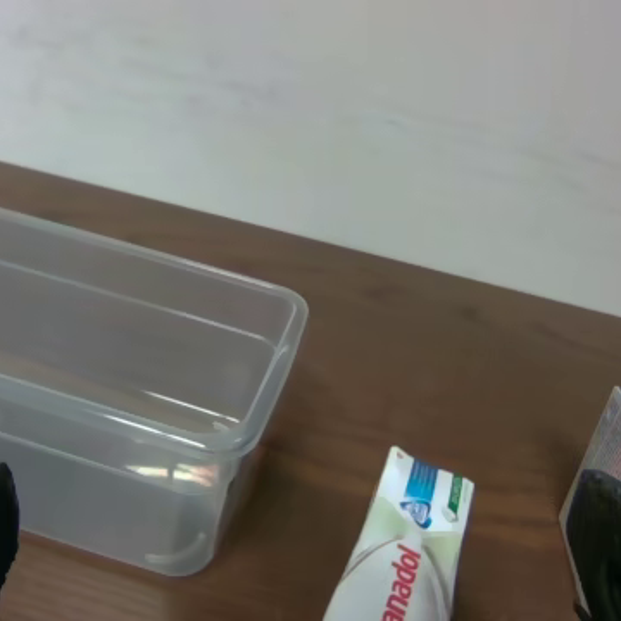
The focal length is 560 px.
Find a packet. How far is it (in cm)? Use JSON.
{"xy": [394, 587], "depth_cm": 24.4}
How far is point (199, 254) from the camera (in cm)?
54.3
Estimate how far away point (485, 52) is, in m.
0.510
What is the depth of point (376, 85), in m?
0.539
